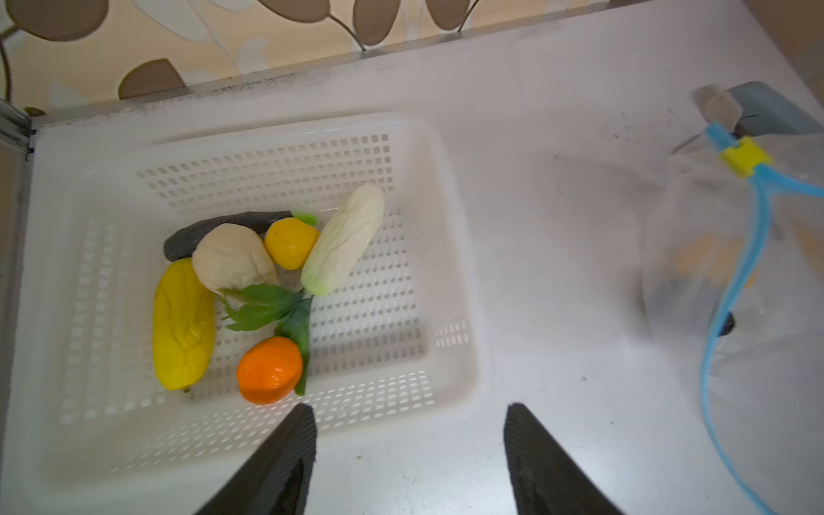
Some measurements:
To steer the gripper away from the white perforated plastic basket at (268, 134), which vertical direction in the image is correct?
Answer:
Down.
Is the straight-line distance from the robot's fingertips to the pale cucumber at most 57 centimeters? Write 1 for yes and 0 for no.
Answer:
1
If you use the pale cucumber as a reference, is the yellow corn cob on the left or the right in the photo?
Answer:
Left.
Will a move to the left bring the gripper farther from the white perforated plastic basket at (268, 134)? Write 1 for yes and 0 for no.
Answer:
0
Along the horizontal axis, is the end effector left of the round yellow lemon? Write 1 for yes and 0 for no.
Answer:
0
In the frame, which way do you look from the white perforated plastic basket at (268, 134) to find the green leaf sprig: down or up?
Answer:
Down.
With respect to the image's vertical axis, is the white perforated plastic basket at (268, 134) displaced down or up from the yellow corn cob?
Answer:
Up.
